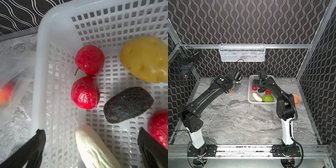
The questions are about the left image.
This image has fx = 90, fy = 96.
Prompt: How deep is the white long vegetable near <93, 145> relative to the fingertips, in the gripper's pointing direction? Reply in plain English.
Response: The forward distance from the fingertips along the gripper's pointing direction to the white long vegetable near <93, 145> is 1.4 in.

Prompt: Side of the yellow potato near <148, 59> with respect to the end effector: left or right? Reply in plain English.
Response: To center on the yellow potato near <148, 59>, the arm must translate right.

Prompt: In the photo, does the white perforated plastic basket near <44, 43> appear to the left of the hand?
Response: Yes.

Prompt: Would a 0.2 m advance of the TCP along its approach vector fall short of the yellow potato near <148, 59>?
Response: No.

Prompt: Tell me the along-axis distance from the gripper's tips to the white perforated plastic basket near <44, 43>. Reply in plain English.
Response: The forward distance from the fingertips along the gripper's pointing direction to the white perforated plastic basket near <44, 43> is 3.8 in.

